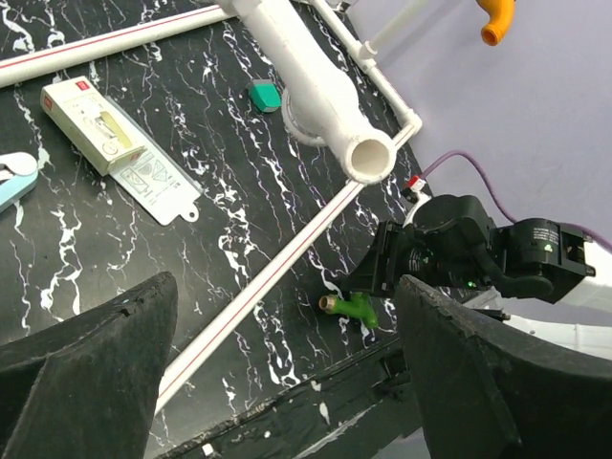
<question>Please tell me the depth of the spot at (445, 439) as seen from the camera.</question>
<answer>4.0 in</answer>
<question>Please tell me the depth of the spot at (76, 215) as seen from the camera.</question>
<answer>17.6 in</answer>
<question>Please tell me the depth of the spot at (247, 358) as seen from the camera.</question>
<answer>19.7 in</answer>
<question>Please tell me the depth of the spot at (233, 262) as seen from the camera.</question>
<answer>21.3 in</answer>
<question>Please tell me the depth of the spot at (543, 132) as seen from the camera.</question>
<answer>29.9 in</answer>
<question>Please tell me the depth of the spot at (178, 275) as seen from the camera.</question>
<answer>19.3 in</answer>
